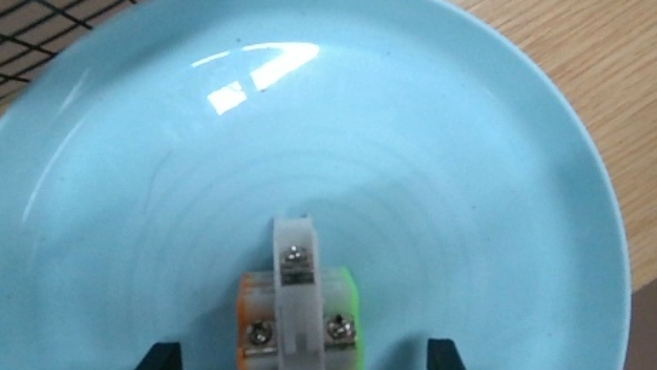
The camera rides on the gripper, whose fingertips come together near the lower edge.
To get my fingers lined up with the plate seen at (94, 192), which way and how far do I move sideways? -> left by 5.7 cm
